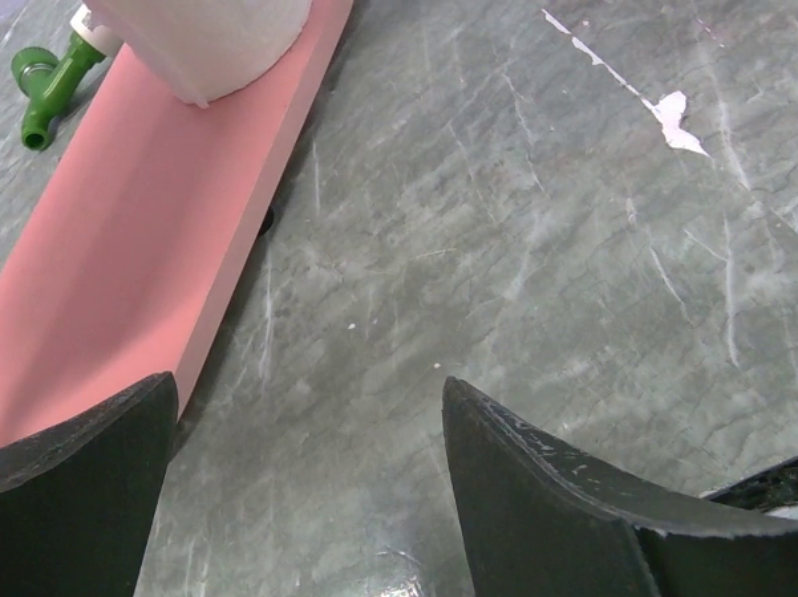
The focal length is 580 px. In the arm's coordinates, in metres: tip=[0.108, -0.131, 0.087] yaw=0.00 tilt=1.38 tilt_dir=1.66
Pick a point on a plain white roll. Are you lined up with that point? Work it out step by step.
Plain white roll: pixel (209, 43)
Going straight down, the gripper lands at: (408, 459)
Gap right in the image ≈ -0.069 m
Gap up in the image ≈ 0.197 m
Image right, in the arm's axes = (cos(yaw), sin(yaw)) = (cos(0.00), sin(0.00)) = (1.000, 0.000)
Image up, in the arm's axes = (-sin(yaw), cos(yaw)) = (0.000, 1.000)
Move = gap right × image right + gap up × image up = -0.069 × (1.000, 0.000) + 0.197 × (0.000, 1.000) = (-0.069, 0.197) m
Target = tip + move = (0.108, -0.131) + (-0.069, 0.197) = (0.039, 0.066) m
Length of the move = √((-0.069)² + 0.197²) = 0.209 m
Lined up (within 0.02 m)? 0.209 ≥ 0.02, so no
